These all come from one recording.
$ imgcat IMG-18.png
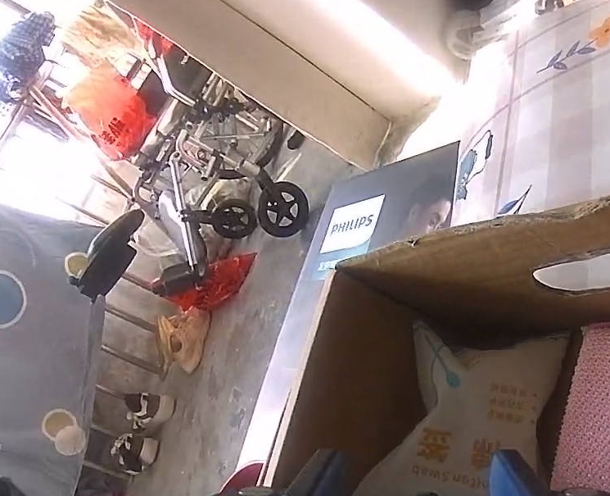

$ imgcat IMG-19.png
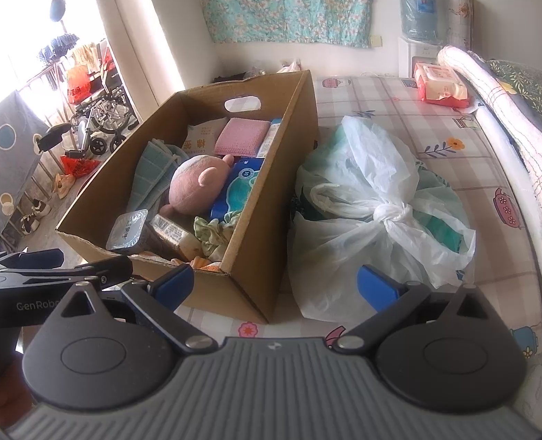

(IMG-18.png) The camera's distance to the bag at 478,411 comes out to 31 centimetres.
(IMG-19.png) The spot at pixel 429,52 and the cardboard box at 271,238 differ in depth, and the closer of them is the cardboard box at 271,238.
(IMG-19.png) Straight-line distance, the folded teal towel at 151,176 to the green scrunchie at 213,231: 21 centimetres.
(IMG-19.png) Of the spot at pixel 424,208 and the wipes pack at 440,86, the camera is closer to the spot at pixel 424,208.
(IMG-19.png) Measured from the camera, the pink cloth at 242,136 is 44 centimetres away.
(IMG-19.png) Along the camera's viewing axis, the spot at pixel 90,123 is 140 centimetres out.
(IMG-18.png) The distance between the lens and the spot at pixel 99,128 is 197 centimetres.
